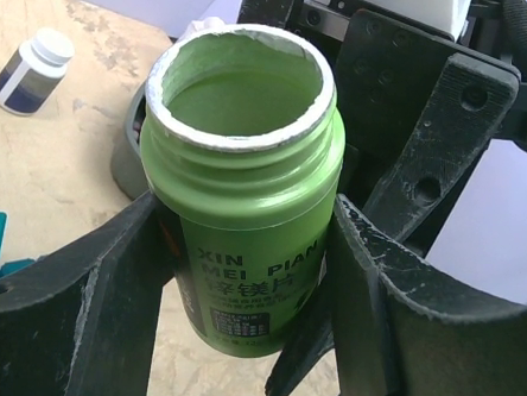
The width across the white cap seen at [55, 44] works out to 3.8 cm.
